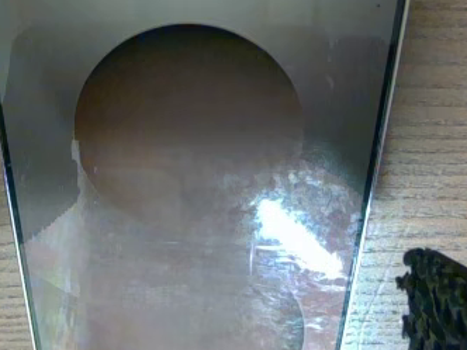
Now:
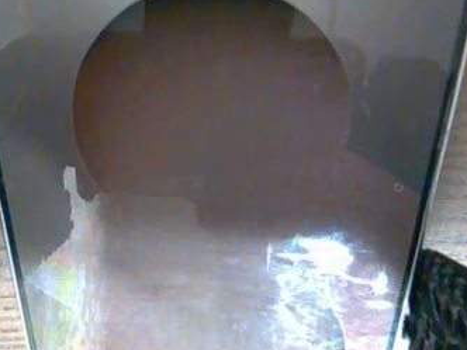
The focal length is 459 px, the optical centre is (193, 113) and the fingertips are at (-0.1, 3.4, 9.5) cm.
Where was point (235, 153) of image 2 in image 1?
[210, 161]
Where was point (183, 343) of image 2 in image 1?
[165, 323]
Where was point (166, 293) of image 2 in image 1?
[151, 279]
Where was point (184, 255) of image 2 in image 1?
[166, 246]
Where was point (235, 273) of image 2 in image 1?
[210, 262]
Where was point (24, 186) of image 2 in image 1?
[32, 184]
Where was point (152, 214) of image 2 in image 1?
[140, 210]
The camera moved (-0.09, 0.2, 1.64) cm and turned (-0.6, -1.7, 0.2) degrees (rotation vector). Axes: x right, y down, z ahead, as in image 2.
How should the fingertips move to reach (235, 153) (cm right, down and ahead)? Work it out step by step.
Match in image 1: (210, 161)
Lens distortion: small
Without the rotation = (210, 161) rotated by (0.6, 1.7, -0.2) degrees = (224, 156)
Shift in x = 224 - 235 = -11 px
Pixels from centre = 224 - 193 = 31 px
Depth = (focal length * move right - pixels from centre * move ahead) / shift = (459 * (-0.09) - 31 * 1.64) / (-11) = (-41.31 - 50.84) / (-11) = -92.15 / (-11) = 8.4 cm
Right of the camera = (x - centre x) * depth / focal length = (235 - 193) * 8.4 / 459 = 0.8 cm
Down from the camera = (y - centre y) * depth / focal length = (153 - 113) * 8.4 / 459 = 0.7 cm
From the fingertips = (right, down, depth) - fingertips = (0.8, 0.7, 8.4) - (-0.1, 3.4, 9.5) = (0.9, -2.7, -1.1) cm
Would the fingertips close on that exact spot? no
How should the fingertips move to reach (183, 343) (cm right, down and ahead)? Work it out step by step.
Match in image 1: (165, 323)
Lens distortion: small
Without the rotation = (165, 323) rotated by (0.6, 1.7, -0.2) degrees = (179, 317)
Shift in y = 317 - 343 = -26 px
Pixels from centre = 317 - 113 = 204 px
Depth = (focal length * move down - pixels from centre * move ahead) / shift = (459 * 0.2 - 204 * 1.64) / (-26) = (91.8 - 334.56) / (-26) = -242.76 / (-26) = 9.3 cm
Right of the camera = (x - centre x) * depth / focal length = (183 - 193) * 9.3 / 459 = -0.2 cm
Down from the camera = (y - centre y) * depth / focal length = (343 - 113) * 9.3 / 459 = 4.7 cm
From the fingertips = (right, down, depth) - fingertips = (-0.2, 4.7, 9.3) - (-0.1, 3.4, 9.5) = (-0.1, 1.3, -0.2) cm
Would the fingertips close on that exact spot? maybe
